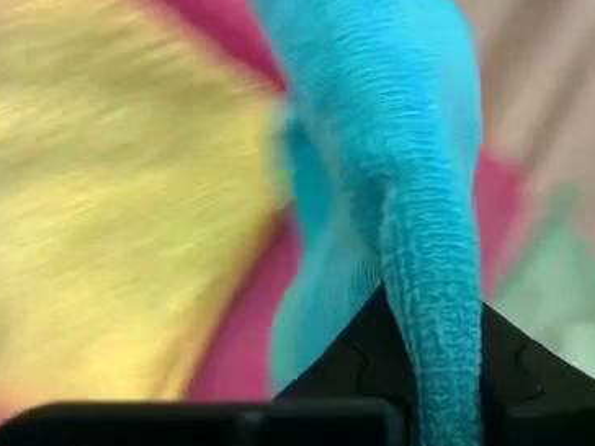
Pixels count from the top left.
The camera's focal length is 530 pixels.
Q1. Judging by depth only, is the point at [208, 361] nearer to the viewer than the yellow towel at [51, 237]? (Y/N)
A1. N

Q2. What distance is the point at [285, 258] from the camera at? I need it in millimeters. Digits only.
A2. 260

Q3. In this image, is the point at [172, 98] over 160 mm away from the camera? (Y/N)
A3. Y

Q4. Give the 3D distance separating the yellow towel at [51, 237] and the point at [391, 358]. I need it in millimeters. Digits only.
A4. 165

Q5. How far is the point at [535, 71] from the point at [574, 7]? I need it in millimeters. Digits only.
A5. 51

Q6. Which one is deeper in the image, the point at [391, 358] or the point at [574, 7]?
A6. point at [574, 7]

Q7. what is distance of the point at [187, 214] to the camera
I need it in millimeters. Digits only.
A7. 221

